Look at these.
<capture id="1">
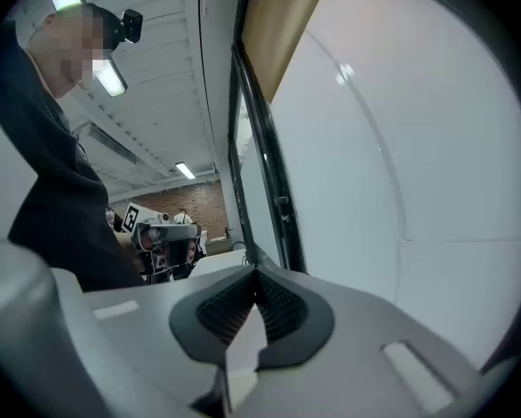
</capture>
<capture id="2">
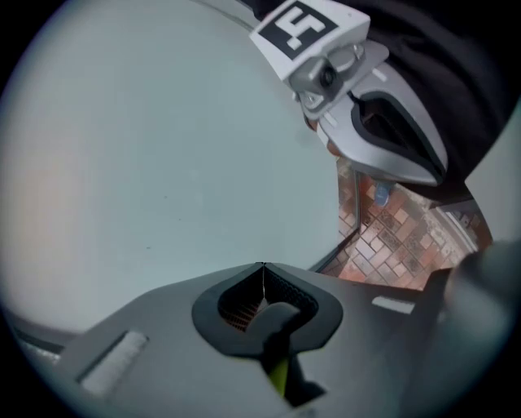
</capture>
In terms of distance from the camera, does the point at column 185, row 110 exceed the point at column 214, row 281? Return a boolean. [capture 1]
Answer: true
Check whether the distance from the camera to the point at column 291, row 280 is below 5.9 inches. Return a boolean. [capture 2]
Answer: true
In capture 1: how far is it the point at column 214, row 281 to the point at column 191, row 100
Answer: 101.4 inches
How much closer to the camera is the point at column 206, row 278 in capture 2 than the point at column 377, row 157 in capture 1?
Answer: 4.9 inches
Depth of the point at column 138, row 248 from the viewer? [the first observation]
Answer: 8.7 inches
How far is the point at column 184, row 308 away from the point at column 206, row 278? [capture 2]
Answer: 1.1 inches
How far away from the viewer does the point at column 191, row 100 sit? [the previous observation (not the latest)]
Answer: 63.7 inches
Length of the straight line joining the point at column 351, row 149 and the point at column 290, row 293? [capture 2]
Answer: 4.5 inches
